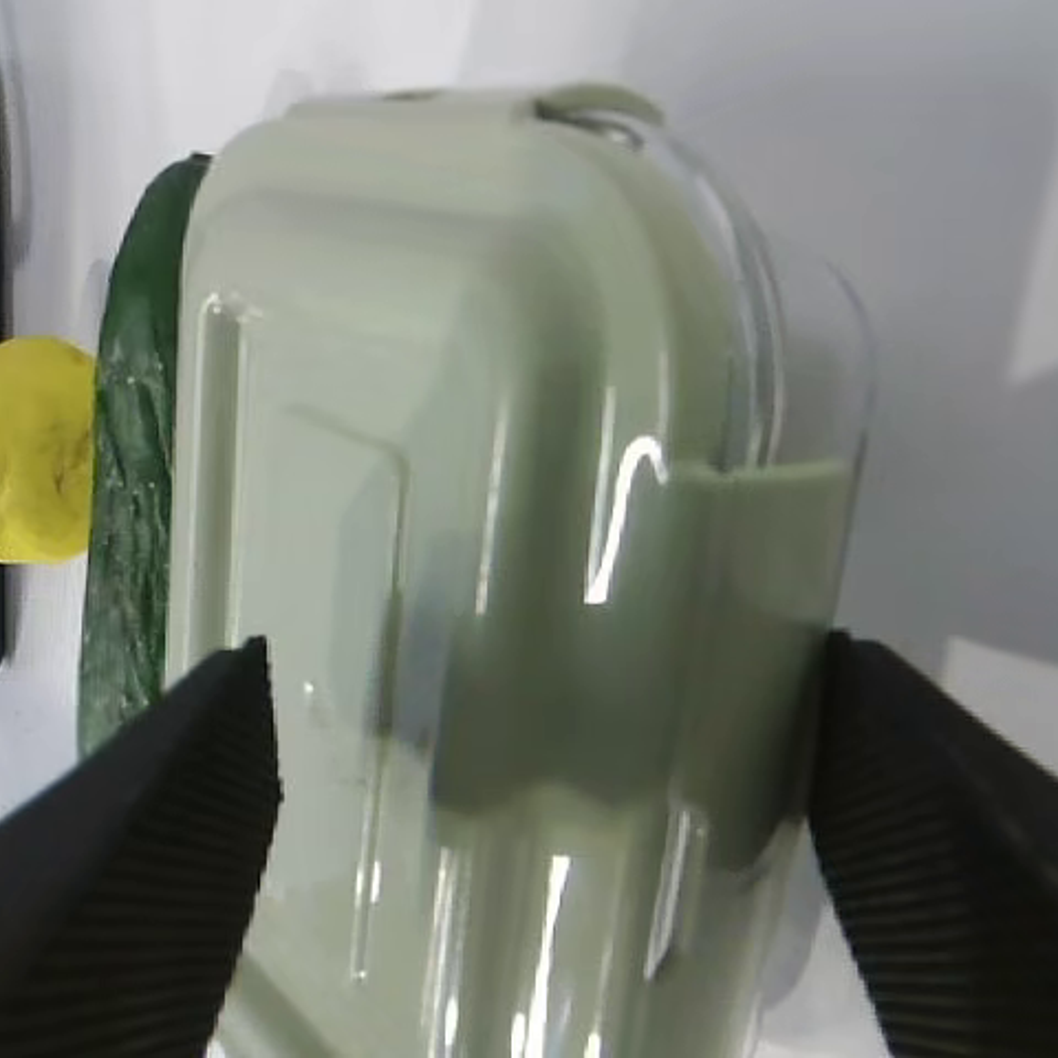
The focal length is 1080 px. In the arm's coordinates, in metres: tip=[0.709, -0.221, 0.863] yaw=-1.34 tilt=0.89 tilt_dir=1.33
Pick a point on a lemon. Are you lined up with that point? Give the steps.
Lemon: at (20, 435)
Where the gripper would land if it went straight down: (536, 715)
Offset right in the picture ≈ -0.229 m
Offset up in the picture ≈ 0.029 m
Picture right, in the arm's axes = (cos(yaw), sin(yaw)) = (cos(-1.34), sin(-1.34)) = (0.229, -0.973)
Picture up, in the arm's axes = (-sin(yaw), cos(yaw)) = (0.973, 0.229)
Move = offset right × picture right + offset up × picture up = -0.229 × (0.229, -0.973) + 0.029 × (0.973, 0.229) = (-0.024, 0.229) m
Goal = tip + move = (0.709, -0.221) + (-0.024, 0.229) = (0.685, 0.008) m
Length of the move = √((-0.024)² + 0.229²) = 0.230 m
Lined up (within 0.02 m)? 0.230 ≥ 0.02, so no
